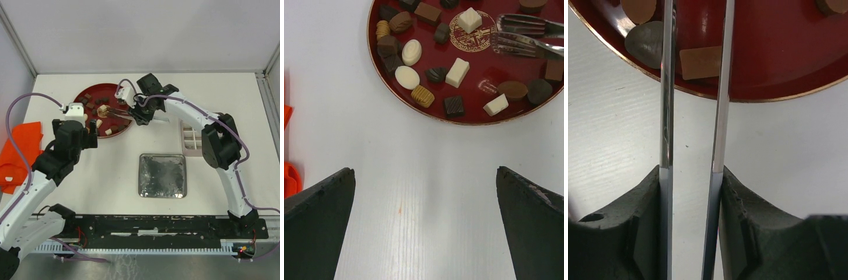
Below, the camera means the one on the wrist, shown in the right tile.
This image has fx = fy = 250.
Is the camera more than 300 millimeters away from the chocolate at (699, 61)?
no
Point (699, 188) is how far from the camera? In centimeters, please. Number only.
23
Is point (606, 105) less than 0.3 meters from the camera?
yes
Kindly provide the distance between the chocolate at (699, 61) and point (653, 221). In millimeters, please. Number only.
122
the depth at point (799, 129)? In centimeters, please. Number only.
22
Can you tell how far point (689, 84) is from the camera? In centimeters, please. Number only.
18
